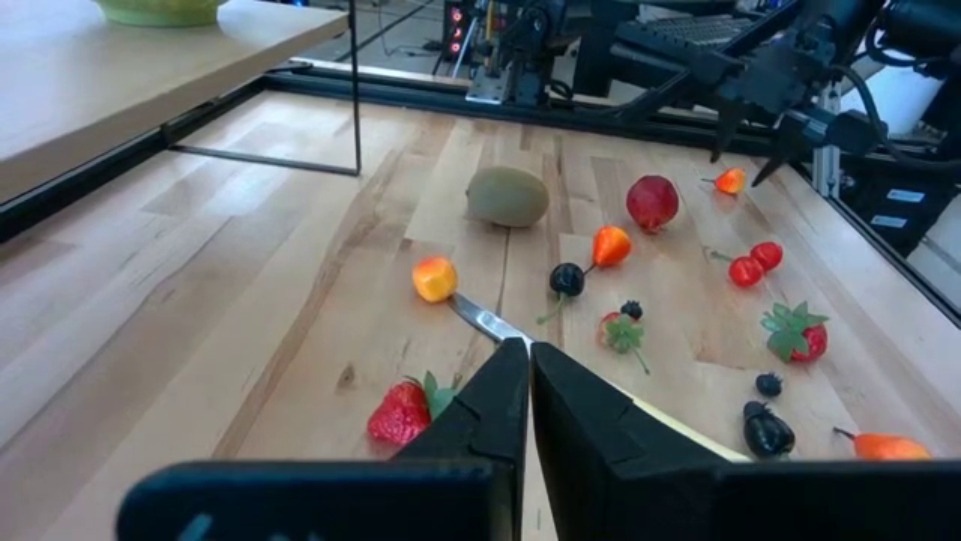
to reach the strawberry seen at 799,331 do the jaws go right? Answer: Yes
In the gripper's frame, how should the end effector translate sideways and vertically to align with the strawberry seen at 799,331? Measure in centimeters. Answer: Right 19.9 centimeters; down 8.9 centimeters
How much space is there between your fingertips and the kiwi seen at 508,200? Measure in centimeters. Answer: 31.5 centimeters
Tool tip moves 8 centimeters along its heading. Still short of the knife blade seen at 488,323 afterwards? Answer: Yes
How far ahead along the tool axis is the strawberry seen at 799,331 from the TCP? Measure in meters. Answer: 0.194 meters
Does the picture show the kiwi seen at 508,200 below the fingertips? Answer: No
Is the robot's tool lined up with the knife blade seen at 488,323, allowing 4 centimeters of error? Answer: No
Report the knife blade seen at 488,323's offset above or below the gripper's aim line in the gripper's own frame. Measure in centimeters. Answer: Down 8.6 centimeters
